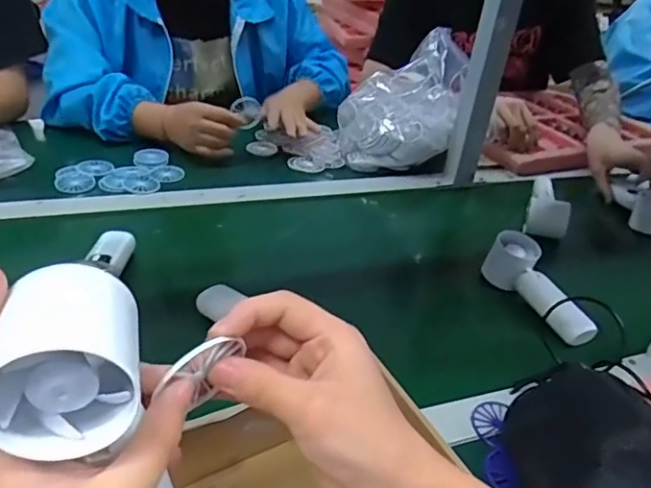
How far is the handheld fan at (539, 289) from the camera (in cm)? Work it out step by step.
Endpoints: (491, 247), (597, 331)
Actual size: about 15.7 cm
Apparent size = sqrt((597 - 491)^2 + (331 - 247)^2) = 135 px
Focal length: about 560 px
Distance = focal length * actual size / apparent size = 560 * 15.7 / 135 = 65.1 cm
